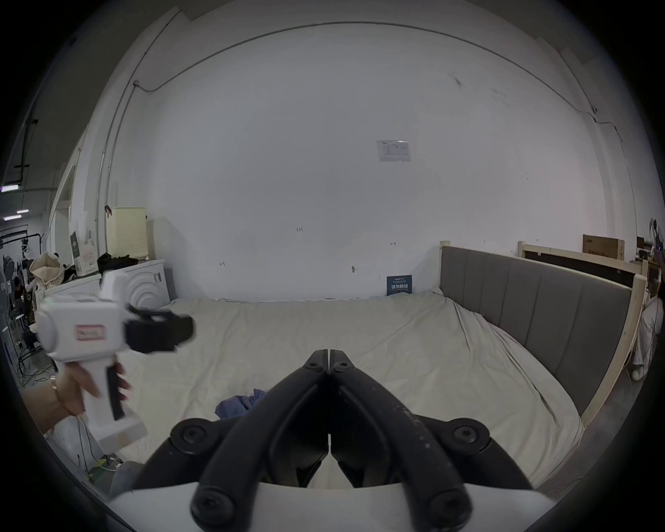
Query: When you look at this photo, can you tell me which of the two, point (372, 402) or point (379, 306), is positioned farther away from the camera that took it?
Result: point (379, 306)
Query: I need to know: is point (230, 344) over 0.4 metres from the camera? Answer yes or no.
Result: yes
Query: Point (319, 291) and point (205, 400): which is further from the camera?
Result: point (319, 291)
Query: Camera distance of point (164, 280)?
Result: 1.27 metres
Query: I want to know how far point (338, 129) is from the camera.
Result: 1.13 metres
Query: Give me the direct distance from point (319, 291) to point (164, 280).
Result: 1.34 metres
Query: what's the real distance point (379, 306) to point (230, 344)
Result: 0.76 metres
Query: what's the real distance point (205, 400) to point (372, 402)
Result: 0.58 metres
